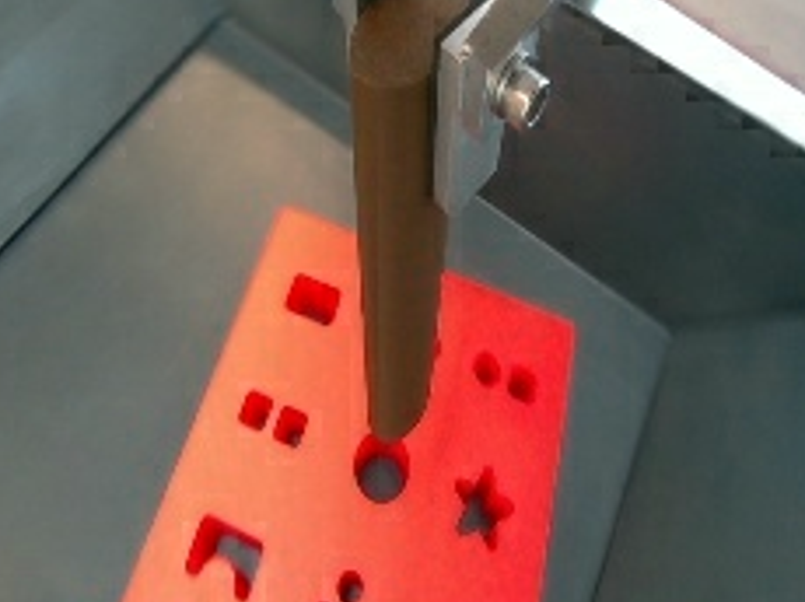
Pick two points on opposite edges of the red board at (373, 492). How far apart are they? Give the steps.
Physical span: about 22.6 cm
Edges: (198, 422), (542, 560)
Span in pixels = sqrt((542 - 198)^2 + (560 - 422)^2) = 371 px
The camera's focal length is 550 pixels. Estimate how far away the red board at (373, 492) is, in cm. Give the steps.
Distance = focal length * physical span / span in pixels = 550 * 22.6 / 371 = 33.5 cm
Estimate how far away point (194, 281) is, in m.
0.448
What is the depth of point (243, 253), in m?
0.460
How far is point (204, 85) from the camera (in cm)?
53.1
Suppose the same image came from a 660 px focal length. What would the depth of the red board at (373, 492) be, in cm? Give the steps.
Distance = focal length * physical span / span in pixels = 660 * 22.6 / 371 = 40.2 cm
